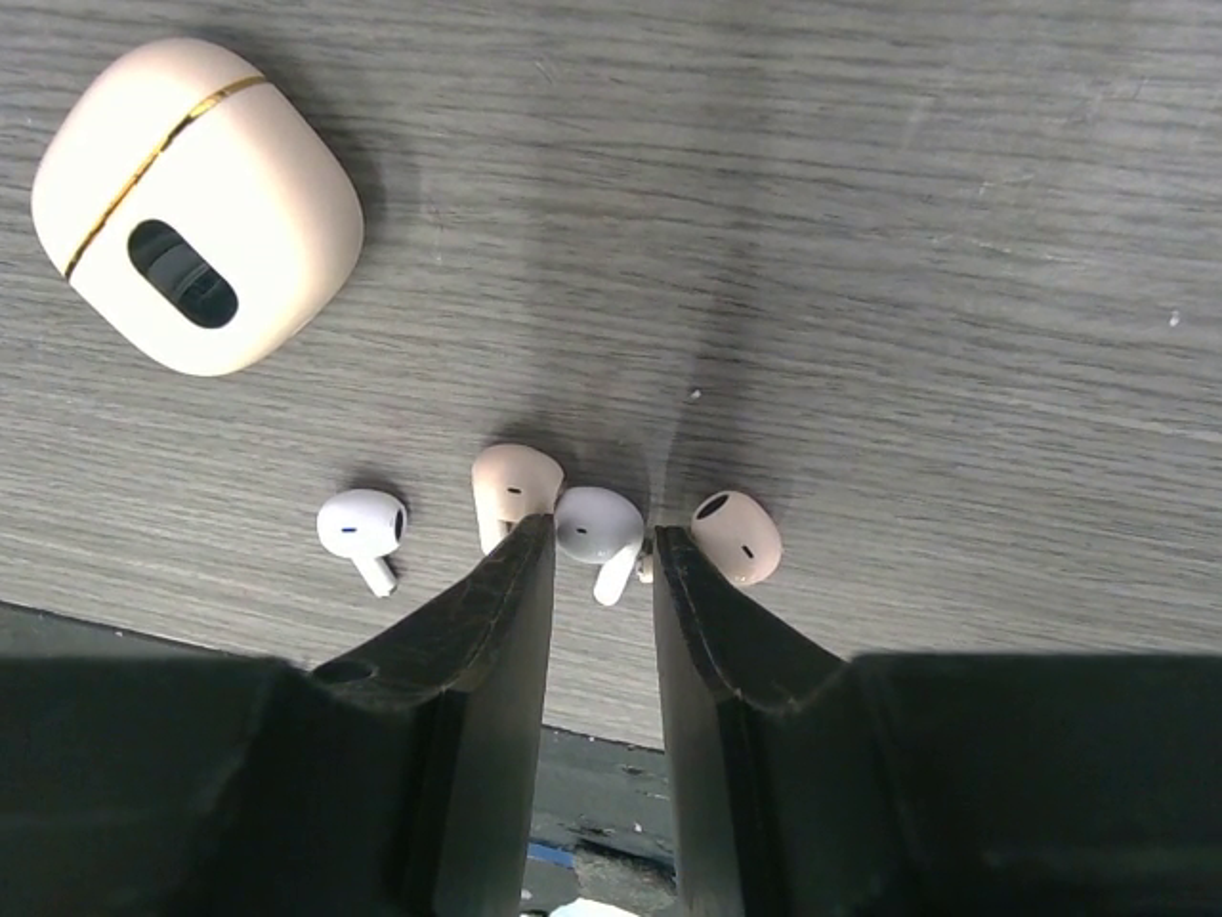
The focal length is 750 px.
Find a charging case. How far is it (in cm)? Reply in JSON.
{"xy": [193, 209], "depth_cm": 11.1}
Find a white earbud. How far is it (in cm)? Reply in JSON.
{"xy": [363, 524], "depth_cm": 15.7}
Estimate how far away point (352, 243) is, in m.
0.122
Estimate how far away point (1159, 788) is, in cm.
3.1
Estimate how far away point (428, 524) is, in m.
0.168
